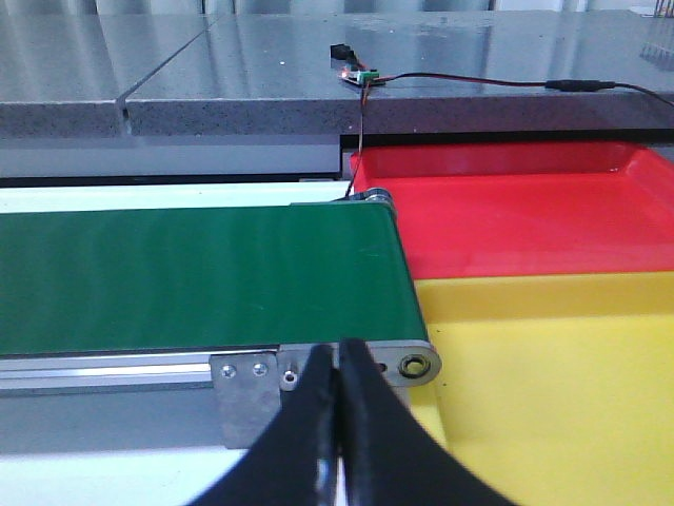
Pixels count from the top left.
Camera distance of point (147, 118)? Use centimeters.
53.6 cm
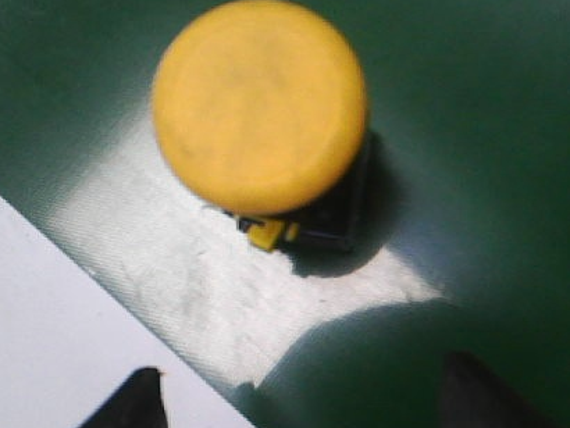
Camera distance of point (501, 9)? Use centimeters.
18.9 cm
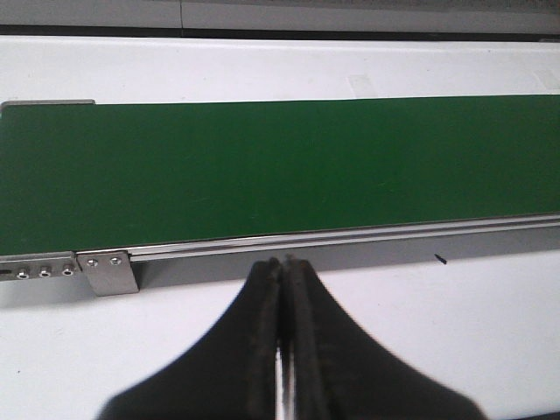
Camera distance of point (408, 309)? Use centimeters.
38.0 cm
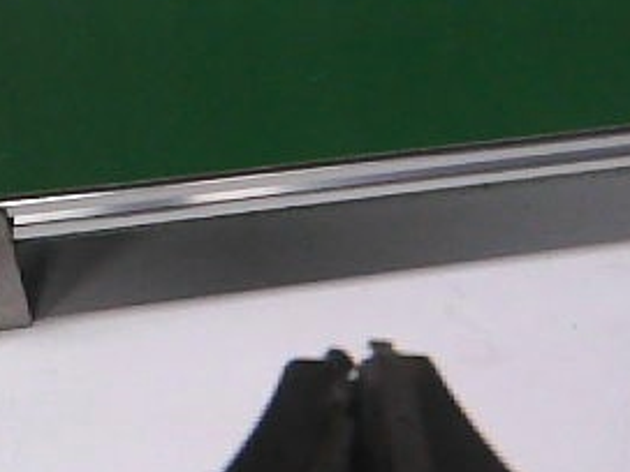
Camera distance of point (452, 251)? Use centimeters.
45.6 cm
